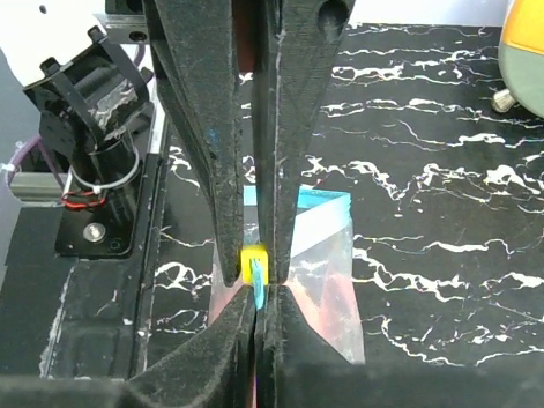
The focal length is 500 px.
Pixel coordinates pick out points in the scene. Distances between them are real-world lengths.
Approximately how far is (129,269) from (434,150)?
339 mm

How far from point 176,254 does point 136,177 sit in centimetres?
9.2

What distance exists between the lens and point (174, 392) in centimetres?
6.9

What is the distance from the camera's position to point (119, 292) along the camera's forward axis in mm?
439

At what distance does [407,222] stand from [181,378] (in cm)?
43.7

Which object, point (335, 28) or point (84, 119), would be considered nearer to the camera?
point (335, 28)

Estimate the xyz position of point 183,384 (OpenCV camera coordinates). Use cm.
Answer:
(-1.3, 2.7, 7.3)

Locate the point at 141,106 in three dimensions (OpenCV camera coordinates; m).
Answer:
(-0.110, -0.081, 0.431)

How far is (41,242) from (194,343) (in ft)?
1.380

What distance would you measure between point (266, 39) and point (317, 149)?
0.415 metres

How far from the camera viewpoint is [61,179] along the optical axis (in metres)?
0.487

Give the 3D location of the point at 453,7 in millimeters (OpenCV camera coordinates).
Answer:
(247, -266, 688)

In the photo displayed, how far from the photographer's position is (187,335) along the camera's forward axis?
416 mm

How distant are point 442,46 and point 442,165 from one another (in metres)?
0.202

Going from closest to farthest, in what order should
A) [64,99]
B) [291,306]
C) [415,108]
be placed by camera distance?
[291,306]
[64,99]
[415,108]

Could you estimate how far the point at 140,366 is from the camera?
1.312 ft

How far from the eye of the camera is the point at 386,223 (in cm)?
48.7

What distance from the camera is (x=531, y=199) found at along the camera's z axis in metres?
0.507

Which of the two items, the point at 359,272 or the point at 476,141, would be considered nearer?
the point at 359,272

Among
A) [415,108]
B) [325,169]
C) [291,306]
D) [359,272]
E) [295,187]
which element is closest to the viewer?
[291,306]

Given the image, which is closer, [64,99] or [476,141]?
[64,99]

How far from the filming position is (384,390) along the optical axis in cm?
3.3

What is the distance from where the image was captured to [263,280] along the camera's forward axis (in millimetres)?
145
